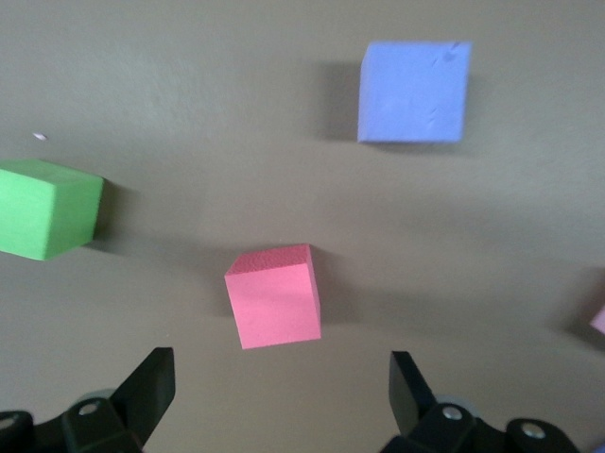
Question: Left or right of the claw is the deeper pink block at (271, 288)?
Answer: left

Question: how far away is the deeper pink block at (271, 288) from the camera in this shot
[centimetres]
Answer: about 26.5 centimeters

